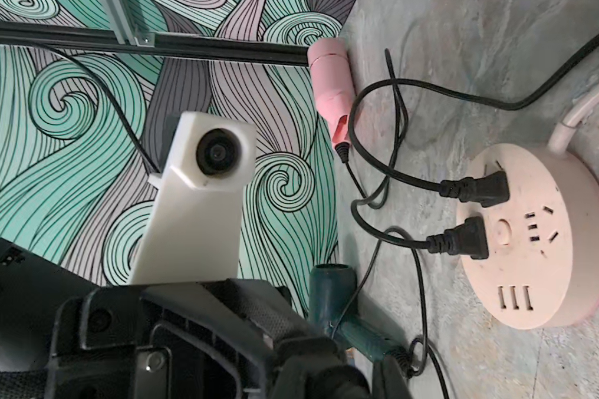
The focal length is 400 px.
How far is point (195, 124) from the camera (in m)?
0.177
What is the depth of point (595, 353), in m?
0.223
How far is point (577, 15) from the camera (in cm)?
23.6
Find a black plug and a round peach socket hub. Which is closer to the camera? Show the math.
Black plug: at (487, 190), depth: about 25.5 cm
Round peach socket hub: at (543, 279), depth: about 22.2 cm
Compare the depths: 22.2 < 25.5
Answer: round peach socket hub
